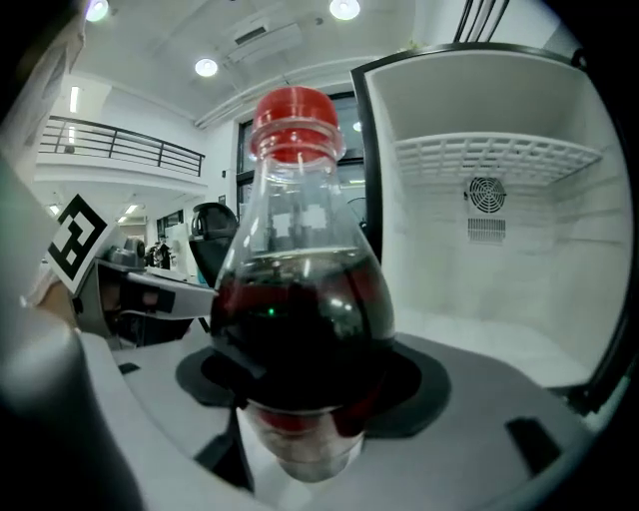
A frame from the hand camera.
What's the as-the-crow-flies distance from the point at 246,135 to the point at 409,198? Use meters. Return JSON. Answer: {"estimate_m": 5.21}
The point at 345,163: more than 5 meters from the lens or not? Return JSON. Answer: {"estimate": false}
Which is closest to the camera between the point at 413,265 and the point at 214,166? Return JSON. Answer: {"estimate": "point at 413,265"}
